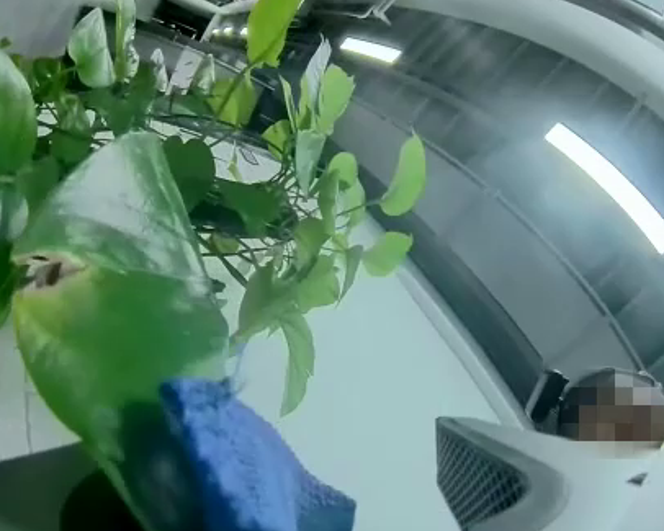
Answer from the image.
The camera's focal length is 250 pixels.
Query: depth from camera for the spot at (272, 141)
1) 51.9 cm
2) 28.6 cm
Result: 1) 51.9 cm
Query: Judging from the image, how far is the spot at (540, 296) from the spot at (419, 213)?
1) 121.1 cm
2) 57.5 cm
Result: 1) 121.1 cm
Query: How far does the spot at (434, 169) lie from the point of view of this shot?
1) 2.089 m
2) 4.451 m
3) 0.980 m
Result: 1) 2.089 m
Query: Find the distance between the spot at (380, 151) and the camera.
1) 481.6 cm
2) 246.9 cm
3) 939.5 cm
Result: 2) 246.9 cm
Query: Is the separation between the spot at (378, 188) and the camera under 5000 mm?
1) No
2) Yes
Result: 2) Yes
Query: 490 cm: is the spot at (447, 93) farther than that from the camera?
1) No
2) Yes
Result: 1) No
